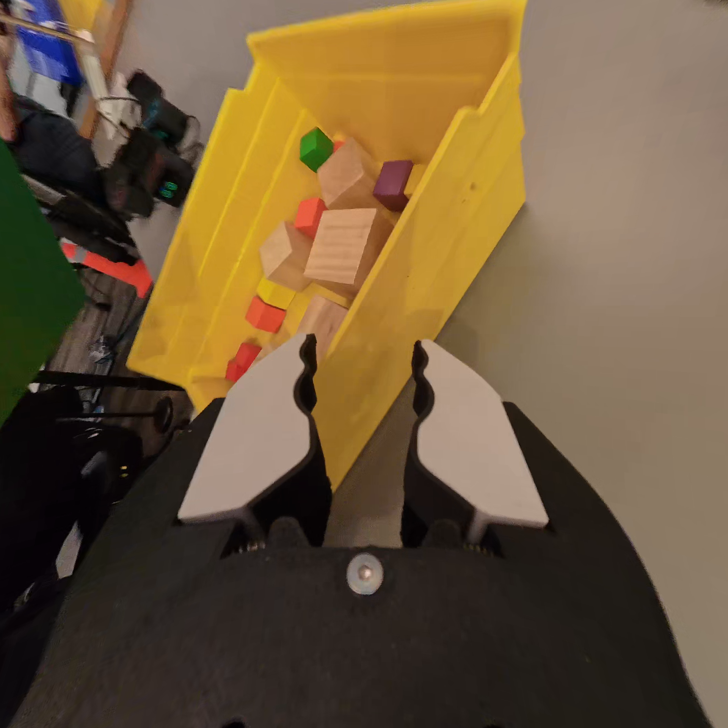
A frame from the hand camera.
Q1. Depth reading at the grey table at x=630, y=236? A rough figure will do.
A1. ~16 cm

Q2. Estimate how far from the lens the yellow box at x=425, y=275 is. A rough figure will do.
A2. ~15 cm

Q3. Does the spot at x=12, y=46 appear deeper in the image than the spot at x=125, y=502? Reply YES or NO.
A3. YES

